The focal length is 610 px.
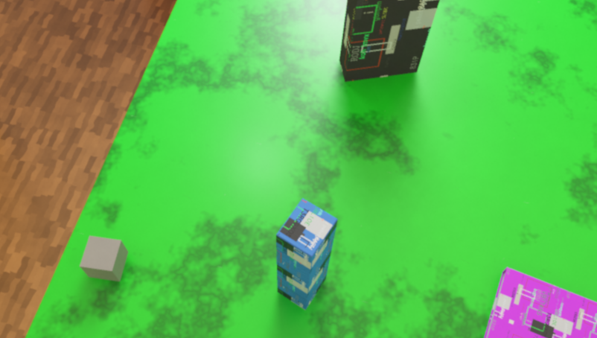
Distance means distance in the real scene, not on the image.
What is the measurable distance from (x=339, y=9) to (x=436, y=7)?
204 millimetres

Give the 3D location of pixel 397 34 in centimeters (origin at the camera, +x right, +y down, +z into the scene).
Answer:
(12.6, -17.1, 77.6)

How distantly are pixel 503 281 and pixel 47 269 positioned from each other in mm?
1261

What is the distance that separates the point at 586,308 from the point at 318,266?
1.047ft

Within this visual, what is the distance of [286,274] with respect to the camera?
24.70 inches

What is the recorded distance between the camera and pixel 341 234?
0.74 meters

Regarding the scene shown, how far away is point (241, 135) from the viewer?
802mm

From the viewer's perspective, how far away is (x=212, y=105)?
2.704ft

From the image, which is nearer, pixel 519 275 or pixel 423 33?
pixel 519 275

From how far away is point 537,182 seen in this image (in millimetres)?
780

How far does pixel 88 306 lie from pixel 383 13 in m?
0.49

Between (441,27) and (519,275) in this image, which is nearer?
(519,275)

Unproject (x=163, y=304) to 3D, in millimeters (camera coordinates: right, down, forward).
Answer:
(-154, 155, 693)

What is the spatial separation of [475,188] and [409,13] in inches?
9.20

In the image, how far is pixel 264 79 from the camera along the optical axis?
0.85 m

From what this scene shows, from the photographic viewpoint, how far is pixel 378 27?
75.7 centimetres

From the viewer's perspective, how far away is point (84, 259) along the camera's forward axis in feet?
2.22

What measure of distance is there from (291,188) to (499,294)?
0.28 meters

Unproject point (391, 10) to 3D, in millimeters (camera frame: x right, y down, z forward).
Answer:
(111, -191, 733)

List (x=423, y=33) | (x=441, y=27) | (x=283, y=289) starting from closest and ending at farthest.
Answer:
(x=283, y=289)
(x=423, y=33)
(x=441, y=27)

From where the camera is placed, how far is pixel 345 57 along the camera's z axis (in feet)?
2.68

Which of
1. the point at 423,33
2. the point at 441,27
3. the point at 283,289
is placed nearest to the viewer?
the point at 283,289

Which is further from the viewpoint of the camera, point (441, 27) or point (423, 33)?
point (441, 27)
